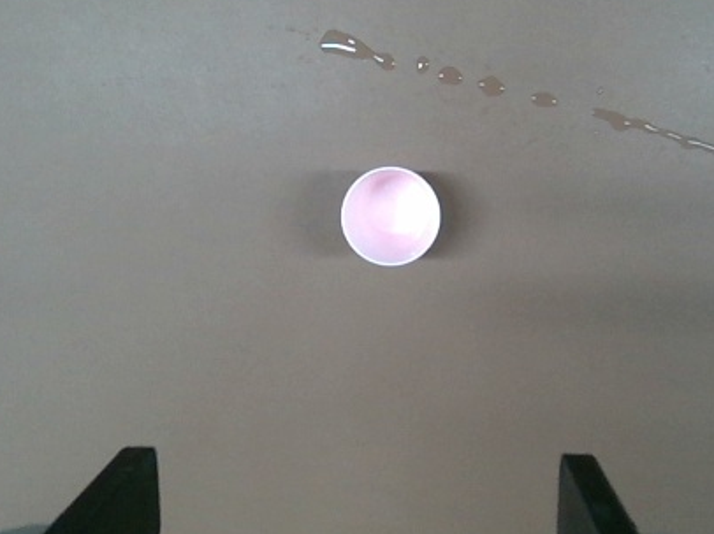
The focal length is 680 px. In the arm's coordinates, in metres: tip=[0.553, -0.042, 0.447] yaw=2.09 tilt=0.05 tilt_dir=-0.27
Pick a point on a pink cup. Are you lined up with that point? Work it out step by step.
Pink cup: pixel (393, 215)
Where the gripper would land: (409, 246)
Error right in the picture ≈ -0.015 m
Error up in the picture ≈ 0.025 m
Picture right, in the arm's axes = (cos(yaw), sin(yaw)) = (cos(2.09), sin(2.09)) = (-0.496, 0.868)
Picture up, in the arm's axes = (-sin(yaw), cos(yaw)) = (-0.868, -0.496)
Move = error right × picture right + error up × picture up = -0.015 × (-0.496, 0.868) + 0.025 × (-0.868, -0.496) = (-0.014, -0.025) m
New position = tip + move = (0.553, -0.042) + (-0.014, -0.025) = (0.539, -0.067) m
Length of the move = √((-0.014)² + (-0.025)²) = 0.029 m
Lined up (within 0.02 m)? 0.029 ≥ 0.02, so no
